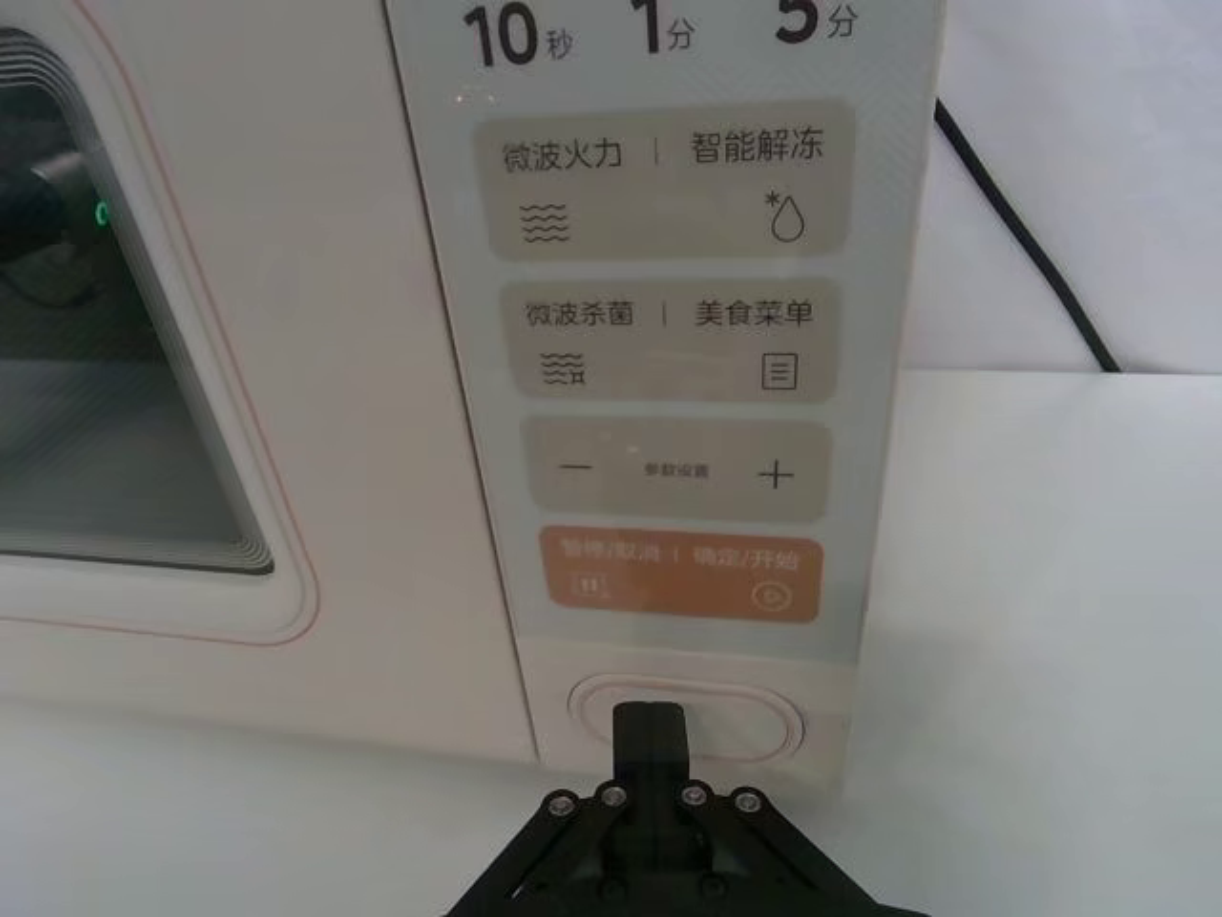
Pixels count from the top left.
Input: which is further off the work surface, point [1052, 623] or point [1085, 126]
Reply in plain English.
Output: Point [1085, 126] is higher.
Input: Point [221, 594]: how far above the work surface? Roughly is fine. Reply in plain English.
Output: Its height is 0.07 meters.
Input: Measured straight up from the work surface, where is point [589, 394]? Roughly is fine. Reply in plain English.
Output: It's 0.13 meters up.
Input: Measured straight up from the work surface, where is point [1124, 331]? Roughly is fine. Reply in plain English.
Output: It's 0.02 meters up.
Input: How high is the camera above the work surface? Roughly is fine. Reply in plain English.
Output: It's 0.20 meters up.
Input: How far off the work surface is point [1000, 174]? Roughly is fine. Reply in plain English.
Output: Its height is 0.10 meters.
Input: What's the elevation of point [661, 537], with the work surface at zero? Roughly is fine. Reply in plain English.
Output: Its height is 0.10 meters.
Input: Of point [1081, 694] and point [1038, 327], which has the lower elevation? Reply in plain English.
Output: It's point [1081, 694].
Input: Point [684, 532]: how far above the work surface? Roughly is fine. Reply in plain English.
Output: It's 0.10 meters up.
